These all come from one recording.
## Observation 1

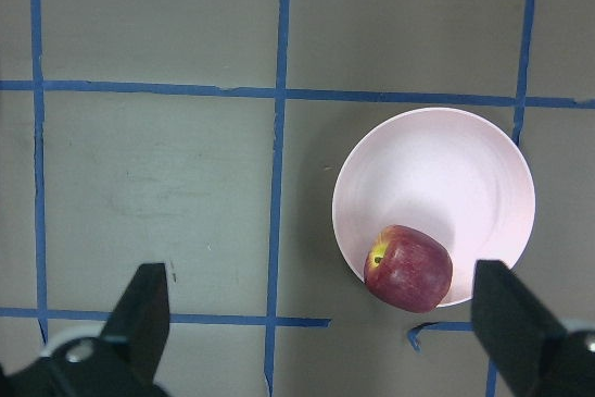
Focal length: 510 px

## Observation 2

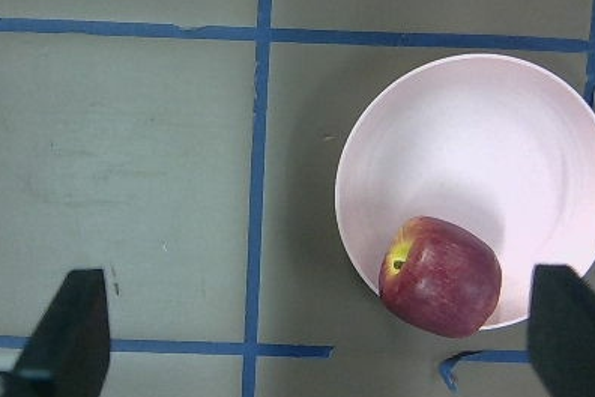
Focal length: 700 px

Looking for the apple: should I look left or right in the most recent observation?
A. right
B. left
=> A
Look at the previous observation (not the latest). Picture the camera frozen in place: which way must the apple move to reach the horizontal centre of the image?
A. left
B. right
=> A
